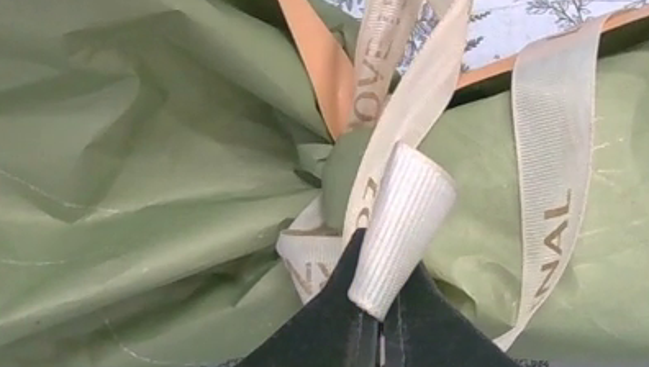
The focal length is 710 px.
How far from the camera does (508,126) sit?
0.609 ft

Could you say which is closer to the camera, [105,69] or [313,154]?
[105,69]

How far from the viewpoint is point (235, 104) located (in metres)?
0.224

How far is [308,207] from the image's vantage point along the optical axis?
21.9 centimetres

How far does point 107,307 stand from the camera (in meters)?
0.214

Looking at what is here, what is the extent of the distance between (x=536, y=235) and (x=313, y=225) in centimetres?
6.7

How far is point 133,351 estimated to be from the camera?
0.227 meters

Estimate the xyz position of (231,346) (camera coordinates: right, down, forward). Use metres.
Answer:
(-0.029, 0.052, 0.232)

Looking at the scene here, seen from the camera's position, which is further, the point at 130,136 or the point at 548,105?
the point at 130,136

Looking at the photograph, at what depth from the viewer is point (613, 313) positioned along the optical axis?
0.171 meters

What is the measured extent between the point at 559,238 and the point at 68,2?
5.22 inches

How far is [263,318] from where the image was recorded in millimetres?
226

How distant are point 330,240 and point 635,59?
9.7 cm

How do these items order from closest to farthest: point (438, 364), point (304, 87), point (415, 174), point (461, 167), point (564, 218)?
point (438, 364) < point (415, 174) < point (564, 218) < point (461, 167) < point (304, 87)

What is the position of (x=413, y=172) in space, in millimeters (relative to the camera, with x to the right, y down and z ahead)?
(13, -2, 103)

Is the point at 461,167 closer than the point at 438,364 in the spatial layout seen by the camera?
No

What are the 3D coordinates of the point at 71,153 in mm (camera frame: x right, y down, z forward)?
(-73, -9, 214)

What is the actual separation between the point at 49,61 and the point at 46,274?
0.060 metres

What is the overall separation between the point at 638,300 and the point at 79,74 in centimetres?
15.8

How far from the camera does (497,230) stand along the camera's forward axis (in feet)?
0.589

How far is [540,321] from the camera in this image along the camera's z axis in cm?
17.3

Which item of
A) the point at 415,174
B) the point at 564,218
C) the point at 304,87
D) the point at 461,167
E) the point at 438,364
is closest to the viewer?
the point at 438,364

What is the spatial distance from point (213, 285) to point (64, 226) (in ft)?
0.158
